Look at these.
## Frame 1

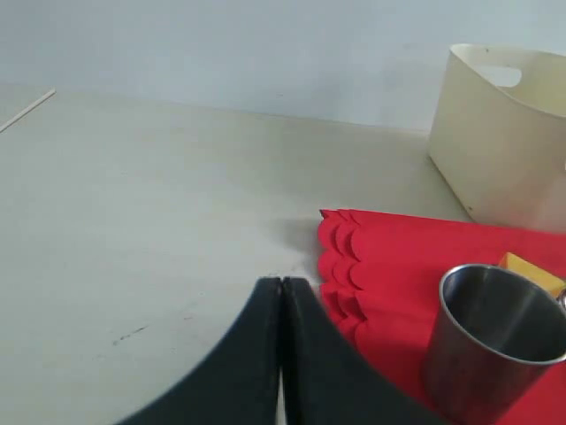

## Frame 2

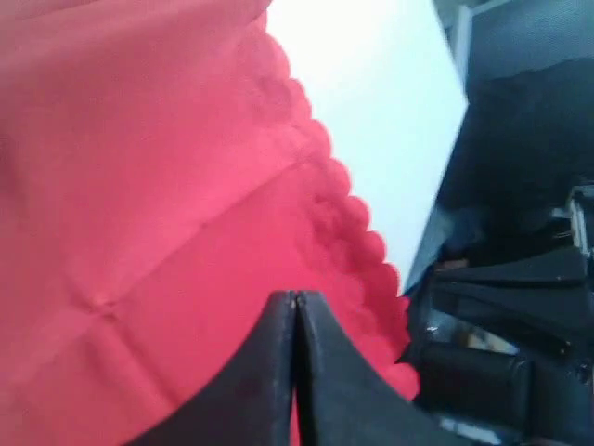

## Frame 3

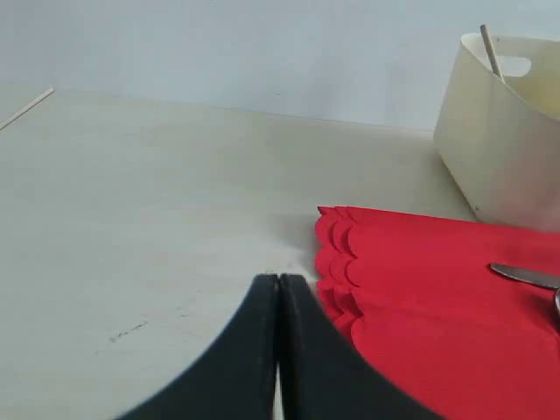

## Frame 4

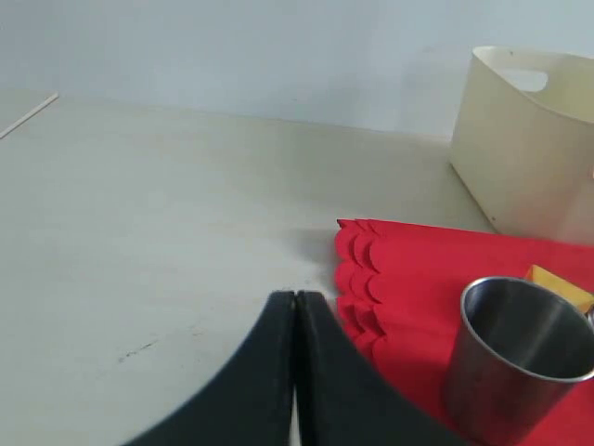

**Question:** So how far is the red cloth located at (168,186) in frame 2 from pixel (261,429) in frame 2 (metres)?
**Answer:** I get 0.207 m.

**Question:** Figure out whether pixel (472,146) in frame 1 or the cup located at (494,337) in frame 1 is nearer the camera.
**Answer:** Going with the cup located at (494,337) in frame 1.

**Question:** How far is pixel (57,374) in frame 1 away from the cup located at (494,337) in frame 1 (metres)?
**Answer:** The distance is about 0.274 m.

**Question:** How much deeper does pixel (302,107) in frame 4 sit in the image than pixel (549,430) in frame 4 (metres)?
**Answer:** Pixel (302,107) in frame 4 is farther by 0.396 m.

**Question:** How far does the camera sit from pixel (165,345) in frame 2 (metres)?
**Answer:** It's roughly 0.253 m from the lens.

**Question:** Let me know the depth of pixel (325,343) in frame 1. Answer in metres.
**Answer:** Pixel (325,343) in frame 1 sits about 0.082 m away.

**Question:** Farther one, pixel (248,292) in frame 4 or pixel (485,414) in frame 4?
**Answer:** Looks like pixel (248,292) in frame 4.

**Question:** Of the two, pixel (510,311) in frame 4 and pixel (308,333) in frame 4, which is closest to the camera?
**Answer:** Pixel (308,333) in frame 4, it seems.

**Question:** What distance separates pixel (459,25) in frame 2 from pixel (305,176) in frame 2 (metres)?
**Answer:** 0.959 m

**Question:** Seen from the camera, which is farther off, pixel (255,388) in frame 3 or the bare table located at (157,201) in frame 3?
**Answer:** That's the bare table located at (157,201) in frame 3.

